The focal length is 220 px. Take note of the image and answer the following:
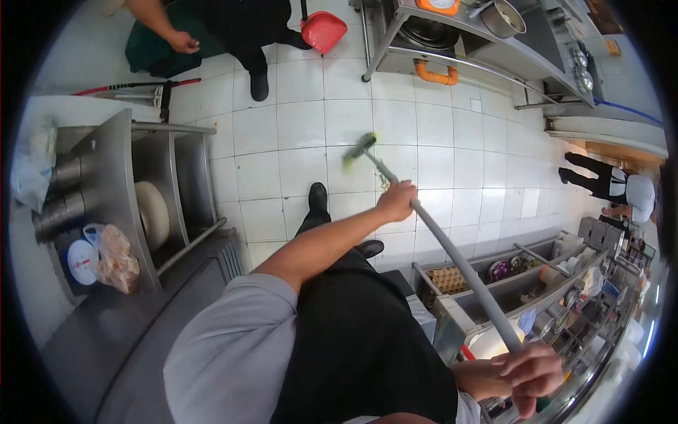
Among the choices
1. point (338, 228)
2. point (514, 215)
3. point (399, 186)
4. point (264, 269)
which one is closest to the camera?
point (264, 269)

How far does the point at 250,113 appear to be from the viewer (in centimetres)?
120.9

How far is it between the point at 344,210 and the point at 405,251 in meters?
0.594

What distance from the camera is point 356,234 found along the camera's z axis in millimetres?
469

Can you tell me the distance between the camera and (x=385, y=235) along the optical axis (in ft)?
5.007

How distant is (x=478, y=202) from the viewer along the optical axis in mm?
1543

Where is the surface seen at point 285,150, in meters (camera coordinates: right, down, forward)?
(-0.366, -0.404, 1.317)

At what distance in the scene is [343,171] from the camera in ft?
4.366

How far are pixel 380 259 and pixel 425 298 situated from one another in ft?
1.459

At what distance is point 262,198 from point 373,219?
1.076 meters

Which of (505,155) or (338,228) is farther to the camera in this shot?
(505,155)

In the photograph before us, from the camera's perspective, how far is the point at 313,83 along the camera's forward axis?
121.1 cm

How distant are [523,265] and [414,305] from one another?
1398 millimetres

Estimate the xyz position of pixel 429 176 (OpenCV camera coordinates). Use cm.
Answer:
(61.1, -26.4, 143.8)

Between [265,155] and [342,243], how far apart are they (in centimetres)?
109.9

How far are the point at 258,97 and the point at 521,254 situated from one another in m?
2.655

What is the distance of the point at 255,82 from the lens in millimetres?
1139

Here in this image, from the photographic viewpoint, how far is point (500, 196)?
154.1 cm

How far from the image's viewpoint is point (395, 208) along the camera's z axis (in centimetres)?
53.3

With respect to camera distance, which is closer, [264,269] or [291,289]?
[291,289]

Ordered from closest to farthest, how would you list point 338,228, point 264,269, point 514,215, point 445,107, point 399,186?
point 264,269
point 338,228
point 399,186
point 445,107
point 514,215

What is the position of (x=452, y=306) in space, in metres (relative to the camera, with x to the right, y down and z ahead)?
(0.600, 0.507, 1.000)

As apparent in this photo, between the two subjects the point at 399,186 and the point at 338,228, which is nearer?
the point at 338,228
